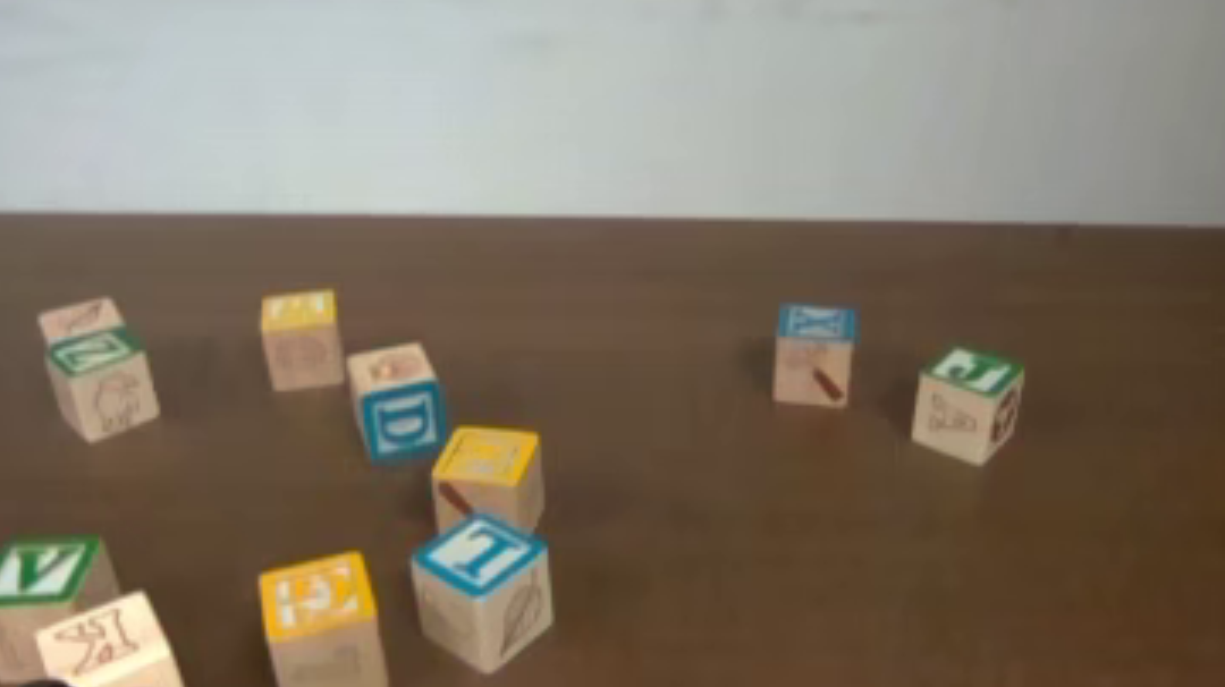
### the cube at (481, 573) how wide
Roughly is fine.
5 cm

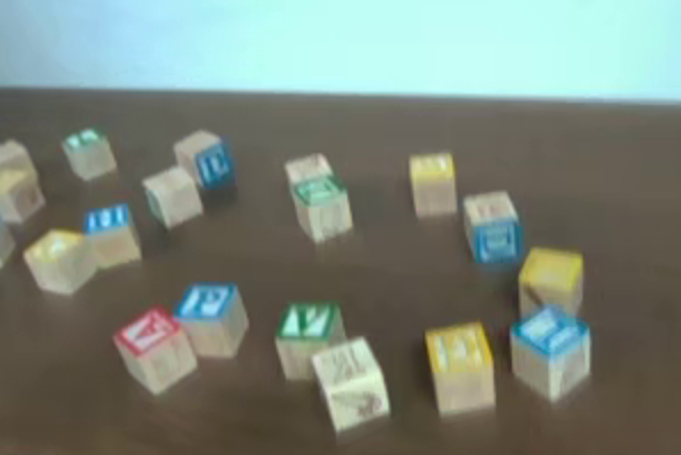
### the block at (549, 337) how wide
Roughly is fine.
4 cm

